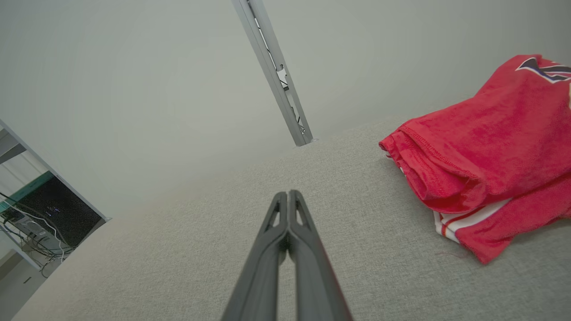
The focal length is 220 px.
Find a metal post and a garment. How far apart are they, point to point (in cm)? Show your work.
Metal post: at (262, 46), depth ~ 63.7 cm
Garment: at (480, 154), depth ~ 19.1 cm
Gap across the image ~ 43.7 cm
Depth gap = 63.7 - 19.1 = 44.6 cm
Straight-line distance = sqrt(gap across the image**2 + depth gap**2) = sqrt(43.7**2 + 44.6**2) = 62.4 cm
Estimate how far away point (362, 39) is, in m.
0.61
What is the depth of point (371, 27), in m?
0.59
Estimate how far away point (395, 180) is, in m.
0.27
